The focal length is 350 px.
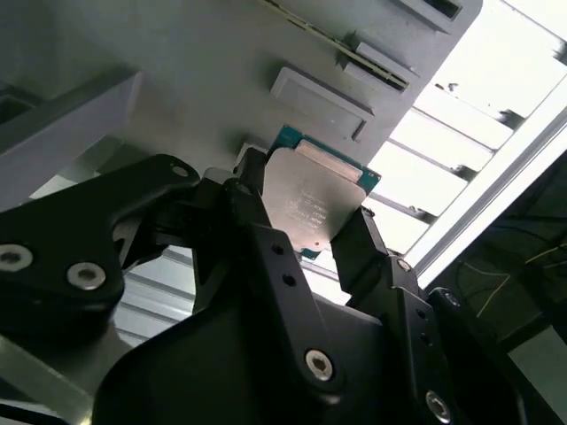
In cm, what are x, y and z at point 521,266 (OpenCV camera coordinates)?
(89.3, 21.0, 129.5)

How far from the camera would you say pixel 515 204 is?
1116 millimetres

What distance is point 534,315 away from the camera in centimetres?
148.9

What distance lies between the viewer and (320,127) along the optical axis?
0.201 meters

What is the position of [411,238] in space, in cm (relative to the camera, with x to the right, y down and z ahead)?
(9.6, 2.1, 25.9)

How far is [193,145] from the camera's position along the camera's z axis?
0.217 metres

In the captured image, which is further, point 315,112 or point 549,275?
point 549,275

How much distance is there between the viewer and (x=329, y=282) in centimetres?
28.7

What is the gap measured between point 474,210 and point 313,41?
6.30 inches

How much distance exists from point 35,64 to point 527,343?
1944 millimetres

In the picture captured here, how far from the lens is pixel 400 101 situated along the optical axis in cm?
19.5

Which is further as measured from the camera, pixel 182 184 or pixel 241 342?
pixel 182 184

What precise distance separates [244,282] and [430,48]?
0.541 feet

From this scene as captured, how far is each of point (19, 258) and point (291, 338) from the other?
0.158ft

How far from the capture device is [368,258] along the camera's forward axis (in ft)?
0.418

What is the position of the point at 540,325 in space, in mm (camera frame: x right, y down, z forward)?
(1109, 492, 1487)

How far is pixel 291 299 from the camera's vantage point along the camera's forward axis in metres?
0.072

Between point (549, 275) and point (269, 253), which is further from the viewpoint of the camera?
point (549, 275)

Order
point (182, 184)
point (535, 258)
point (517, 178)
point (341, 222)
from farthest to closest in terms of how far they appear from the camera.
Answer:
point (535, 258), point (517, 178), point (341, 222), point (182, 184)

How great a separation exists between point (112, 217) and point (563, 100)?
243 mm

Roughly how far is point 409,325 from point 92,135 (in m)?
0.162

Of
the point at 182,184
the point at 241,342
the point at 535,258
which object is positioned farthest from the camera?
the point at 535,258

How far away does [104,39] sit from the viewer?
7.31 inches
